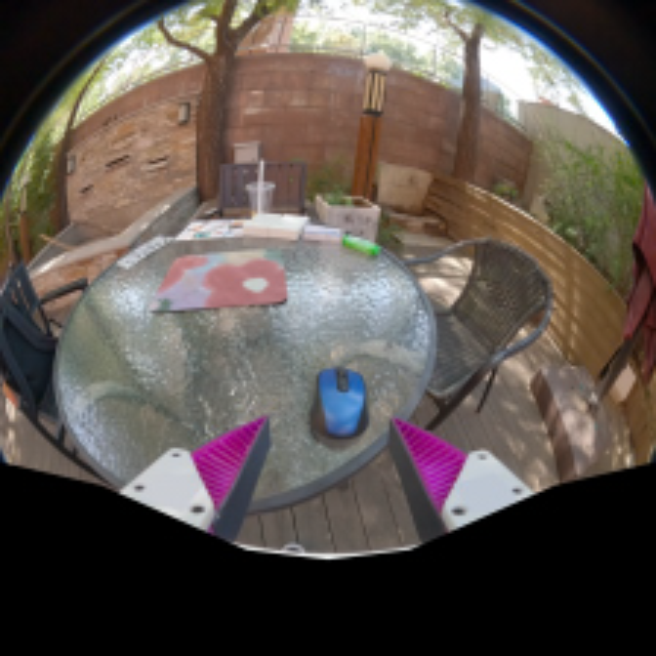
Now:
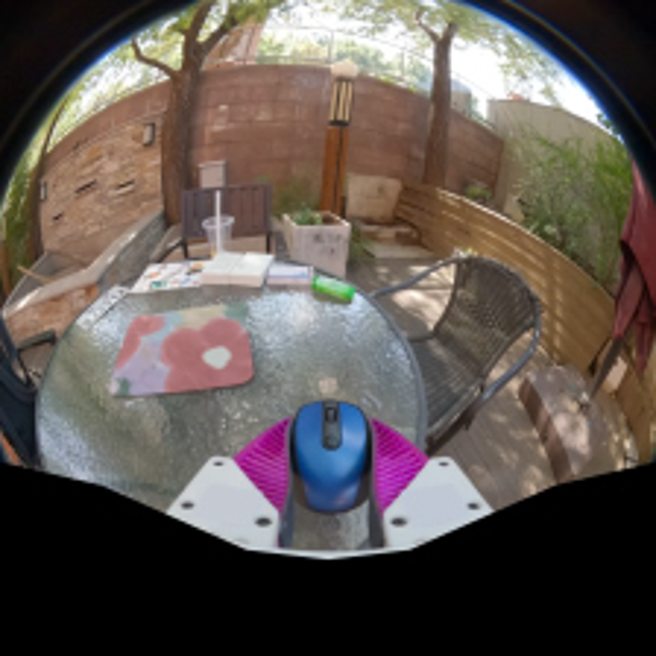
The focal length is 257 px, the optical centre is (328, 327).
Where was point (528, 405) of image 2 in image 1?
[539, 398]
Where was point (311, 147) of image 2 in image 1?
[345, 135]
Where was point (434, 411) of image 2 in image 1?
[447, 378]
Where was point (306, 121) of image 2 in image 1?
[340, 109]
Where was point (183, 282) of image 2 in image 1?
[225, 233]
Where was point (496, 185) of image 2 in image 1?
[524, 186]
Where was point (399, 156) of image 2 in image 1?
[431, 149]
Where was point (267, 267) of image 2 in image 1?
[303, 226]
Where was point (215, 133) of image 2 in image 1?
[249, 116]
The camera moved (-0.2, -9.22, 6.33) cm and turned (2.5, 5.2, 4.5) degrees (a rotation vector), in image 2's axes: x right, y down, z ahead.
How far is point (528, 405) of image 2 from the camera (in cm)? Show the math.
In image 1: (539, 398)
Lens distortion: too large to triangulate
Estimated depth ≈ 117.5 cm
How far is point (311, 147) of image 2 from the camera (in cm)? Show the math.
In image 1: (345, 135)
Lens distortion: too large to triangulate
Estimated depth ≈ 279.6 cm
